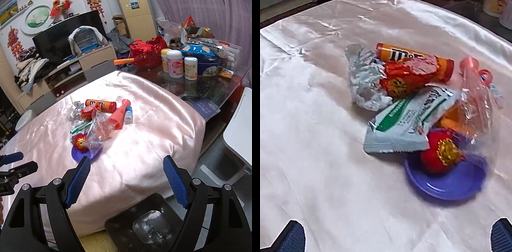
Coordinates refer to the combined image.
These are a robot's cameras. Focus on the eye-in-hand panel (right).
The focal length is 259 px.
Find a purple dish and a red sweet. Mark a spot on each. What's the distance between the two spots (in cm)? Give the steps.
Purple dish: pixel (445, 183), depth ≈ 23.5 cm
Red sweet: pixel (441, 151), depth ≈ 22.2 cm
Gap across the image ≈ 3.0 cm
Depth gap = 23.5 - 22.2 = 1.3 cm
Straight-line distance = sqrt(gap across the image^2 + depth gap^2) = sqrt(3.0^2 + 1.3^2) = 3.3 cm
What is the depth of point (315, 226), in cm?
20.2
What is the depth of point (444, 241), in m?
0.204
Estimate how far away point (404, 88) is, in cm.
26.8
